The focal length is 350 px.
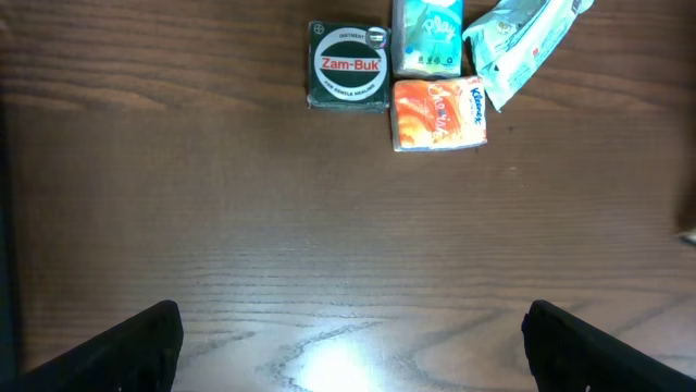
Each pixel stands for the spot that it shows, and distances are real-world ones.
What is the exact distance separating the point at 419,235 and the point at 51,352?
0.305m

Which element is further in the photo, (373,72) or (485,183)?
(485,183)

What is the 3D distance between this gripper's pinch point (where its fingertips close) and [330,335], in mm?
220

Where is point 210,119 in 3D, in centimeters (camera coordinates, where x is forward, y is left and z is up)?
(28.1, 11.2, 6.2)

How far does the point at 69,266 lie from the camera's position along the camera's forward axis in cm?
27.1

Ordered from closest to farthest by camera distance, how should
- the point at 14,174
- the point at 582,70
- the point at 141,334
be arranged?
the point at 141,334 → the point at 14,174 → the point at 582,70

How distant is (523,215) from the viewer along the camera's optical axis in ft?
1.040

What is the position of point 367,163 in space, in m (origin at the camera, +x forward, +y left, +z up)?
(0.298, -0.013, 0.028)

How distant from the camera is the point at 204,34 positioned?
10.97 inches

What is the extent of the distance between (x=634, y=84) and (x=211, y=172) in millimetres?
390

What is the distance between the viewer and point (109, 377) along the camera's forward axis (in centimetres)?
6.9

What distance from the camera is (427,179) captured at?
30.5 centimetres

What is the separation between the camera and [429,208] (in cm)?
30.6

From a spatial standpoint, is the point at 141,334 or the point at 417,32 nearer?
the point at 141,334

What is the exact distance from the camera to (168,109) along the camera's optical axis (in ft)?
0.907

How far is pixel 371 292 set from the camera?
301 millimetres

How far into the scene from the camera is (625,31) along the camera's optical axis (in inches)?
12.81

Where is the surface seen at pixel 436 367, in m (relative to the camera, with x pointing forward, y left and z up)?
(0.311, -0.076, -0.151)

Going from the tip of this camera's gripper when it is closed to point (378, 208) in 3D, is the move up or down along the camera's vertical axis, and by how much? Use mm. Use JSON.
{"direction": "up", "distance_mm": 24}

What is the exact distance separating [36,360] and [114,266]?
9.2 cm

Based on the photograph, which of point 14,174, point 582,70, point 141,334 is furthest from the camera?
point 582,70

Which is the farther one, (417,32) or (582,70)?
(582,70)

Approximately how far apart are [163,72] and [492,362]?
0.372 m

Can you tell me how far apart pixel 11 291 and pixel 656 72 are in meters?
0.582

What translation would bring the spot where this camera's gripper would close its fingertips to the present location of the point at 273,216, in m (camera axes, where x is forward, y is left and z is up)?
(0.194, 0.062, 0.018)

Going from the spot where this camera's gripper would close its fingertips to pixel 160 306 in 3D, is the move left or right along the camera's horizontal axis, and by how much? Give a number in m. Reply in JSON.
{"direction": "left", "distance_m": 0.047}

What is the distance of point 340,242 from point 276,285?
64 millimetres
